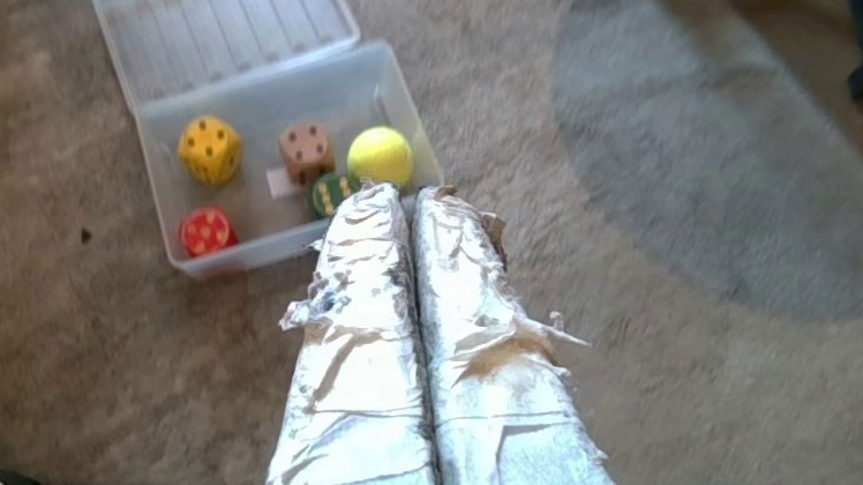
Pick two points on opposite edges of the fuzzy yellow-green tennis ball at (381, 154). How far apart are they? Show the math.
True span ≈ 6.4 cm
Endpoints: (351, 146), (412, 162)
Span in the image = √((412 − 351)² + (162 − 146)²) = 63 px
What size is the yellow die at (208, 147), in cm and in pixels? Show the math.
True span ≈ 6.6 cm
Endpoints: (185, 130), (237, 170)
Span in the image = √((237 − 185)² + (170 − 130)²) = 66 px
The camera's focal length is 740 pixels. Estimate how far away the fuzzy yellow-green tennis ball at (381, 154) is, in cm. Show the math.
Depth = focal length × true span / span in the image = 740 × 6.4 / 63 = 75.2 cm
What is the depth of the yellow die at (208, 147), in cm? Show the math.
Depth = focal length × true span / span in the image = 740 × 6.6 / 66 = 74.0 cm
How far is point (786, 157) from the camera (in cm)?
80.4
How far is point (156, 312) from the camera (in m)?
0.744
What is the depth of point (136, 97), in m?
0.828
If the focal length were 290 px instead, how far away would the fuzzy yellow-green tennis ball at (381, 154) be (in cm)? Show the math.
Depth = focal length × true span / span in the image = 290 × 6.4 / 63 = 29.5 cm
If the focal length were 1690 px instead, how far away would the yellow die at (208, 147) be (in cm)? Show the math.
Depth = focal length × true span / span in the image = 1690 × 6.6 / 66 = 169.0 cm
